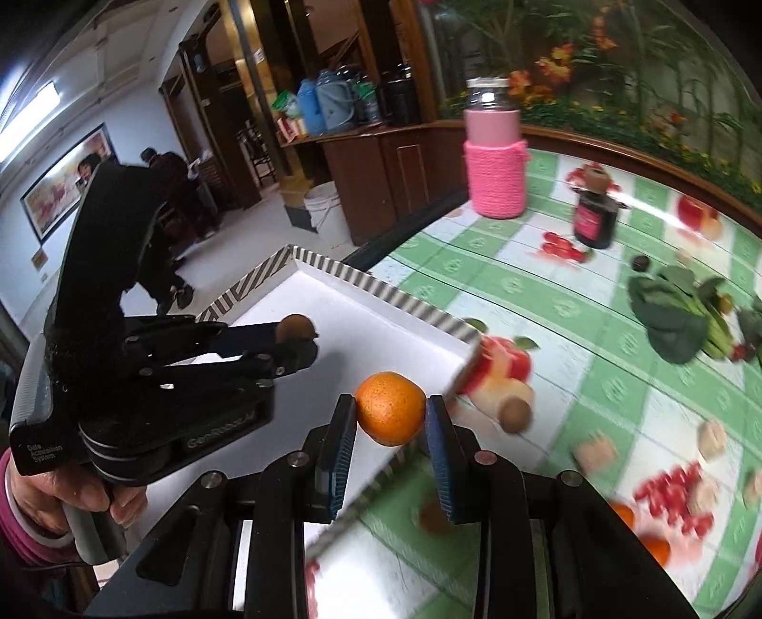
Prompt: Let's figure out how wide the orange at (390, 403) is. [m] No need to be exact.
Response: 0.03 meters

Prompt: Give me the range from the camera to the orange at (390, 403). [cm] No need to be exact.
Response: 12 centimeters

